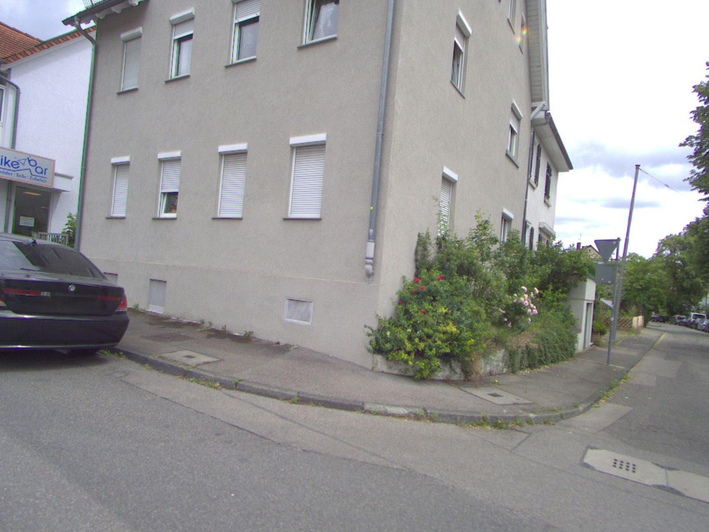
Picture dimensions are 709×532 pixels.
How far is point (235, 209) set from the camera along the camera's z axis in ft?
28.6

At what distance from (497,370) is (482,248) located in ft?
7.47

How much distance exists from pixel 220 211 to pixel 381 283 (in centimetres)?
408

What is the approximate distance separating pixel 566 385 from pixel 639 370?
6.13 metres

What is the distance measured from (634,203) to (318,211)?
1977cm

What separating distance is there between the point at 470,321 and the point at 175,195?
318 inches

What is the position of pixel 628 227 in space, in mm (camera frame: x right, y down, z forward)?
(13394, -1820, 20924)

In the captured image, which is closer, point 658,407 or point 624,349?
point 658,407

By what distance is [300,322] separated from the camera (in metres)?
7.45

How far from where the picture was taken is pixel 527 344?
9.60m

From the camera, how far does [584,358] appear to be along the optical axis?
42.7 feet

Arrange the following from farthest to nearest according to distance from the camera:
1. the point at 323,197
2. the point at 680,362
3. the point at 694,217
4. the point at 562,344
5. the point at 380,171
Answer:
1. the point at 694,217
2. the point at 680,362
3. the point at 562,344
4. the point at 323,197
5. the point at 380,171

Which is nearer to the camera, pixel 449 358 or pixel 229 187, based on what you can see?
pixel 449 358

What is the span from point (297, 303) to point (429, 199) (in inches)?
117

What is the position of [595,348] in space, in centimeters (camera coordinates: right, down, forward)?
(972, 320, 1716)

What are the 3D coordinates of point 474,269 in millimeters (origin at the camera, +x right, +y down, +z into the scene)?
(2169, 66, 7811)

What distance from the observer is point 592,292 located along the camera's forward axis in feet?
55.2

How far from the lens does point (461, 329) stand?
6.70 m

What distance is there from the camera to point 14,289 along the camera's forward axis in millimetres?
4893

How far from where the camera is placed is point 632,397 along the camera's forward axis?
8.13 m

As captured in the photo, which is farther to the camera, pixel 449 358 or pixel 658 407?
pixel 658 407

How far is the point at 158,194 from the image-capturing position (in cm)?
1001

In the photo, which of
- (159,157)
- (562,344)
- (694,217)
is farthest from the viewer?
(694,217)
